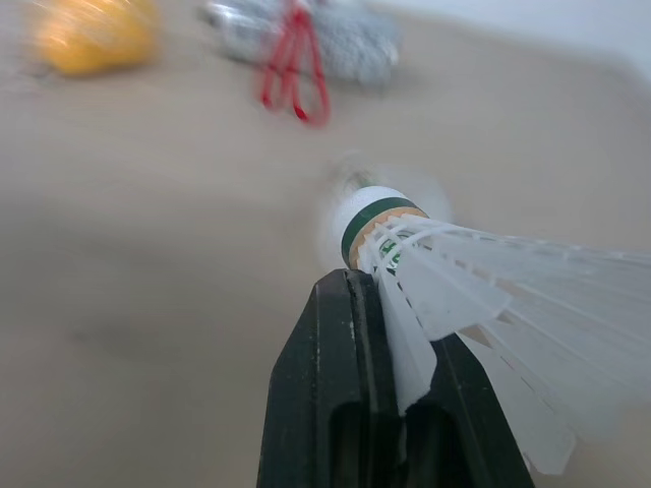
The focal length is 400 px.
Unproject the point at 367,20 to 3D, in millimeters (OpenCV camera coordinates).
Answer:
(31, -170, 299)

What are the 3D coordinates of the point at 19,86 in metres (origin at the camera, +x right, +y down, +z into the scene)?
(-0.207, -0.107, 0.265)

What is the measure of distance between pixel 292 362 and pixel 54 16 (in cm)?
31.5

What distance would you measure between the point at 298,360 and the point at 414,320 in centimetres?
2.1

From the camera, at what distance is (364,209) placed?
11.0cm

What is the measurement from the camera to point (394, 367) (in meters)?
0.064

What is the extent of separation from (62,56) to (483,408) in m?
0.334

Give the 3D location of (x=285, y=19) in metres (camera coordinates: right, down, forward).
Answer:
(-0.031, -0.171, 0.299)

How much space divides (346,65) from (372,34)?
0.030m

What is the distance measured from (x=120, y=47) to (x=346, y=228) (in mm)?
267

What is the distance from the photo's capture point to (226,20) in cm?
30.8

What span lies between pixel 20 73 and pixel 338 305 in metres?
0.326

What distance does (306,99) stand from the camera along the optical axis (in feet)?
0.959

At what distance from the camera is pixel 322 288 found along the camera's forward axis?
0.252ft

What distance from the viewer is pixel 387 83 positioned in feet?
1.092

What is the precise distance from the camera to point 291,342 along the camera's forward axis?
0.223ft

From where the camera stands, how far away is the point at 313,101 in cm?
29.4

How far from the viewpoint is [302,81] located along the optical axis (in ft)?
0.980
